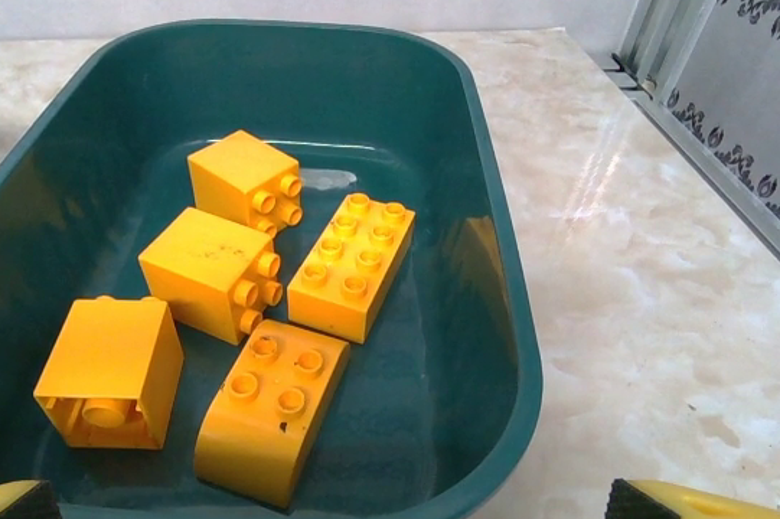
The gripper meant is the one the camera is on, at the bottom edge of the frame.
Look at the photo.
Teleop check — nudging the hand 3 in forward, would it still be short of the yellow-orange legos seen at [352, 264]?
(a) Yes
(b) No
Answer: (a)
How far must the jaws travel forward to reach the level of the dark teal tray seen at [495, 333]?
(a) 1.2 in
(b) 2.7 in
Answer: (b)
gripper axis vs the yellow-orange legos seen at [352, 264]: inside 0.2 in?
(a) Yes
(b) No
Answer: (b)
